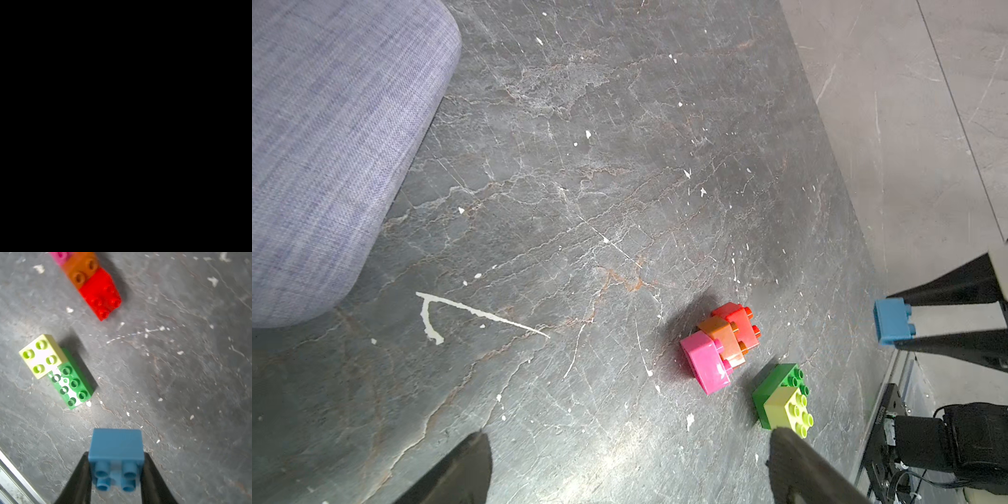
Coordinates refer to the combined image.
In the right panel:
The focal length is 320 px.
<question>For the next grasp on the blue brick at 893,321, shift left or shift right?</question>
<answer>Right for the blue brick at 893,321.</answer>
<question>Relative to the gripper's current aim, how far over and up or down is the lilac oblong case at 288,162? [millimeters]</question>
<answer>Correction is 112 mm to the left and 71 mm up.</answer>
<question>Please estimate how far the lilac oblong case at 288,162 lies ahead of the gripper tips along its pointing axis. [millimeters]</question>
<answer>Estimated 46 mm.</answer>
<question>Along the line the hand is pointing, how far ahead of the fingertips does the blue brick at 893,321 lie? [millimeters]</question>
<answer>Roughly 157 mm ahead of the tips.</answer>
